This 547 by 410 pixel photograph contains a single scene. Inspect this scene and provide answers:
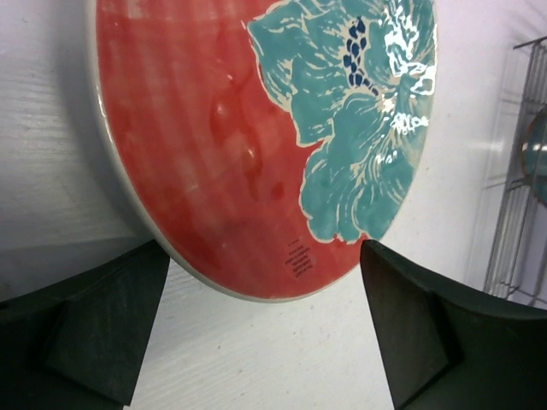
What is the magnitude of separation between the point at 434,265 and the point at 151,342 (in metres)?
0.308

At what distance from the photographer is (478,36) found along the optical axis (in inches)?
12.29

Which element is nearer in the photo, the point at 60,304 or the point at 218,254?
the point at 60,304

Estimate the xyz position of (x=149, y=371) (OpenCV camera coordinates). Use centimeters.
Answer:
(-6.2, 7.9, 16.2)

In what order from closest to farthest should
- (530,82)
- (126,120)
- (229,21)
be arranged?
(126,120)
(229,21)
(530,82)

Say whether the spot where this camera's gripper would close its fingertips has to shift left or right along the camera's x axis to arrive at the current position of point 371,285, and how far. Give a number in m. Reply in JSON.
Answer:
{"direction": "right", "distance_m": 0.044}

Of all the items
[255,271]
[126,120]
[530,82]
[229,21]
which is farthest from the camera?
[530,82]

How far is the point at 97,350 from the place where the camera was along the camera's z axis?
3.64 inches

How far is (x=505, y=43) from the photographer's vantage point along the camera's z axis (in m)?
0.358

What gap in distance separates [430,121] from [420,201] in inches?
2.81

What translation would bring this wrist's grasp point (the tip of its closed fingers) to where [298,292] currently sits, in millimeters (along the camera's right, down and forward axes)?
(18, 28, 29)

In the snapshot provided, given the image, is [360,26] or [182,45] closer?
[182,45]

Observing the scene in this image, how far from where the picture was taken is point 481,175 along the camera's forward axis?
39.5 centimetres

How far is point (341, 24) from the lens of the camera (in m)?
0.181

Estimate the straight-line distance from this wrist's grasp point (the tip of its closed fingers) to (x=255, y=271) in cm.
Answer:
2.1

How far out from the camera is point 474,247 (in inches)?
17.08

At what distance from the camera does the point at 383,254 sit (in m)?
0.122

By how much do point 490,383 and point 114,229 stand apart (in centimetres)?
13.3

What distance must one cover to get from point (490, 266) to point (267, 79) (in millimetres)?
489

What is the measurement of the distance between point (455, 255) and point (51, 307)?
1.366ft

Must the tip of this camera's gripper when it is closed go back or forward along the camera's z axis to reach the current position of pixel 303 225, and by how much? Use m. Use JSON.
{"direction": "forward", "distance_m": 0.039}

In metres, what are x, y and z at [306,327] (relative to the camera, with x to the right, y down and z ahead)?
(0.022, 0.083, 0.236)

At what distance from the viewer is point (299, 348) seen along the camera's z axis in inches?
9.29

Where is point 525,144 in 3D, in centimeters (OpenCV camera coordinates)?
(35.3, -9.2, 46.7)

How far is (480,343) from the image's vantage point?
63 millimetres

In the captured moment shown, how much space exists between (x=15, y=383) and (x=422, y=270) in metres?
0.106
